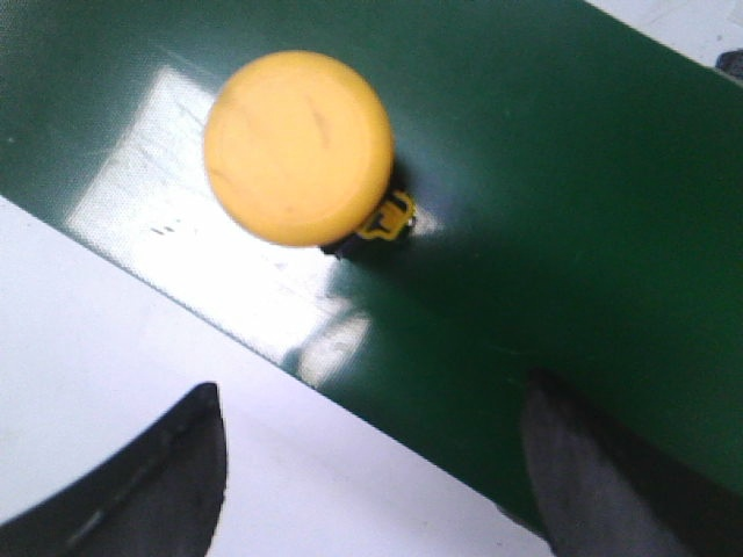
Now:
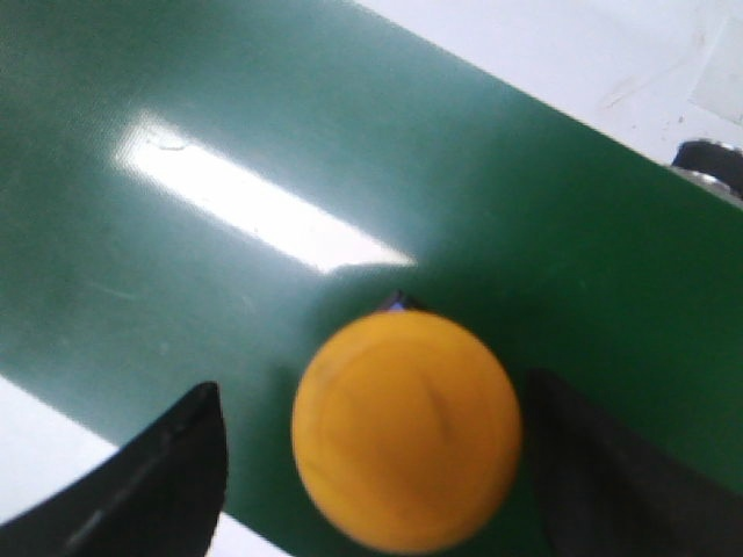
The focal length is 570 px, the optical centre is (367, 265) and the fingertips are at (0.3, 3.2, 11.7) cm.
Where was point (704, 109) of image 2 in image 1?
[741, 26]
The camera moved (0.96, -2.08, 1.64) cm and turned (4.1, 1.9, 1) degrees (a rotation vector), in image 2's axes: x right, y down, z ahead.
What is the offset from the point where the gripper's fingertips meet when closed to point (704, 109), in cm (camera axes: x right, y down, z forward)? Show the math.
Same point in image 1: (741, 26)
Lens distortion: small
Corrected for the turn = (741, 26) rotated by (-4.1, -1.9, -1) degrees = (701, 71)
Disparity in y = 71 - 109 = -38 px
Pixels from centre = 71 - 265 = -194 px
Depth = (focal length * move down - pixels from centre * move ahead) / disparity = (570 * (-2.08) - (-194) * 1.64) / (-38) = (-1185.6 - (-318.16)) / (-38) = -867.44 / (-38) = 22.8 cm
Right of the camera ≈ 13.2 cm
Down from the camera ≈ -6.2 cm
Offset = (right, down, depth) - fingertips = (13.2, -6.2, 22.8) - (0.3, 3.2, 11.7) = (12.9, -9.4, 11.1) cm
Would closing now pinch that exact spot? no
